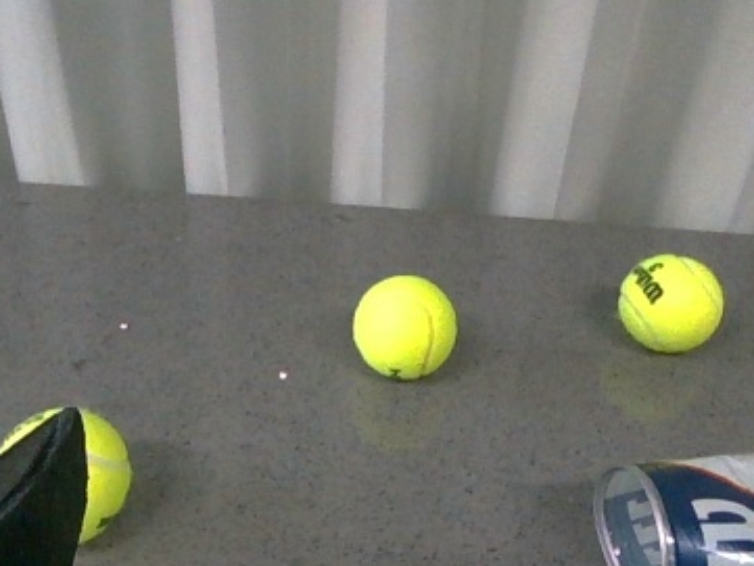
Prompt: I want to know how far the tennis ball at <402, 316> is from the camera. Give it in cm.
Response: roughly 52.3 cm

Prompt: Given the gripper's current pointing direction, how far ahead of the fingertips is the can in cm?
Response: roughly 18.7 cm

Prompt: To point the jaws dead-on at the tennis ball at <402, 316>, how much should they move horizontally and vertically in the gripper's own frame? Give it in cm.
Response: right: 2.8 cm, then down: 21.7 cm

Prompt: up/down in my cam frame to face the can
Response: down

